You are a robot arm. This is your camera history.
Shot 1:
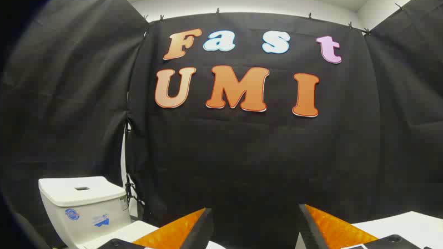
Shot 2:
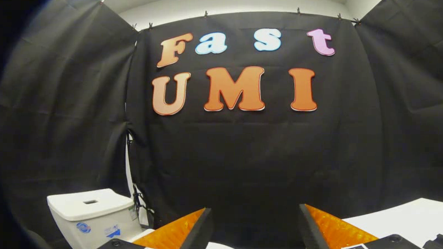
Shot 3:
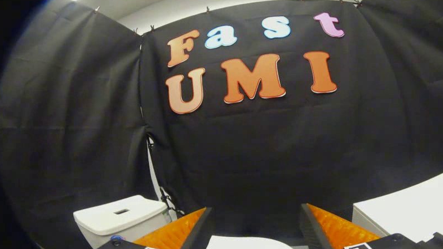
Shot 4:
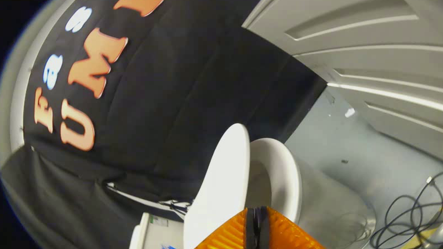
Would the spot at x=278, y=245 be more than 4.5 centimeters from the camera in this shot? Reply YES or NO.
YES.
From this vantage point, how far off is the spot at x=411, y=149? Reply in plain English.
About 25.2 centimeters.
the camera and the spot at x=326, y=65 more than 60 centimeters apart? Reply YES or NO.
NO.
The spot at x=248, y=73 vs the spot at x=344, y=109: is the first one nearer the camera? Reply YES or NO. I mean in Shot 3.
NO.
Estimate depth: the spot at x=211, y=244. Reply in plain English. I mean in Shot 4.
Somewhere near 8.5 centimeters.
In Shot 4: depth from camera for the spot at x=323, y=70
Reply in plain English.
I'd say 27.6 centimeters.
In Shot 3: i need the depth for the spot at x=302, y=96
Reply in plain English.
106.5 centimeters or so.
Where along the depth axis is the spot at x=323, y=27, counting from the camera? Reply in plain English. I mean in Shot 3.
The depth is 101.1 centimeters.
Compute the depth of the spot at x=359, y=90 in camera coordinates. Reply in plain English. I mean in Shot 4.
Looks like 23.0 centimeters.
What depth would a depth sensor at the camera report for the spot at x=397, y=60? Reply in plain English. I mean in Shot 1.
I'd estimate 82.5 centimeters.
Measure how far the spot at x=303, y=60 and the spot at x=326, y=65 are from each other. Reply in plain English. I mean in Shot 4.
My estimate is 5.0 centimeters.
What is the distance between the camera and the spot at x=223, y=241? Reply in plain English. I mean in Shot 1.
It's roughly 116.2 centimeters from the lens.
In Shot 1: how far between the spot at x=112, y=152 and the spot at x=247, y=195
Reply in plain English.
Best guess: 116.1 centimeters.
